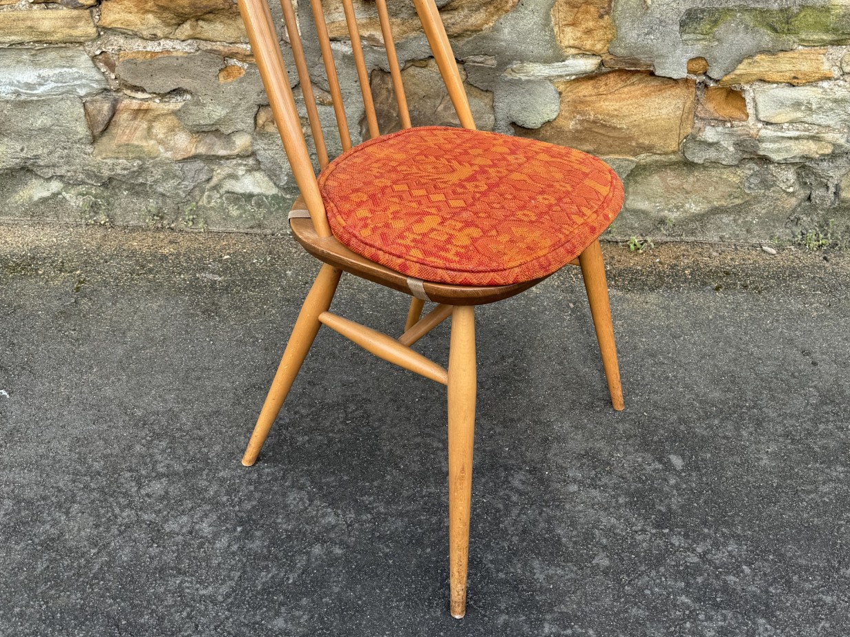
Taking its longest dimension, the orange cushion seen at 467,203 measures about 0.35 m.
